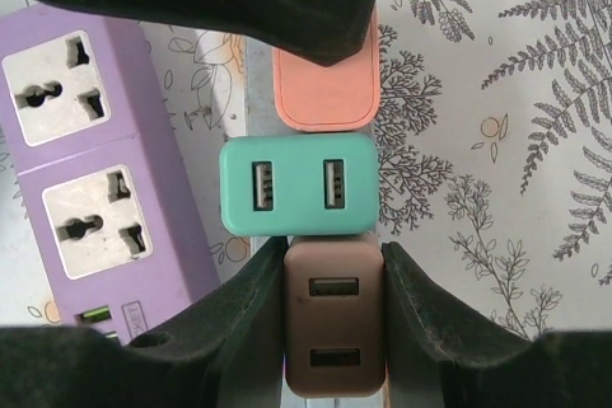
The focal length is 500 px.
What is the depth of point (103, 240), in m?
0.17
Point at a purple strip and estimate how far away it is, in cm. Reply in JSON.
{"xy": [98, 150], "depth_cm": 17.5}
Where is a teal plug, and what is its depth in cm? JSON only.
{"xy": [298, 186], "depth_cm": 12.6}
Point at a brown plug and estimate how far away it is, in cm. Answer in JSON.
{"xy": [335, 322], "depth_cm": 12.5}
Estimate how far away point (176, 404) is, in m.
0.05
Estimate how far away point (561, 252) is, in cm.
19.3
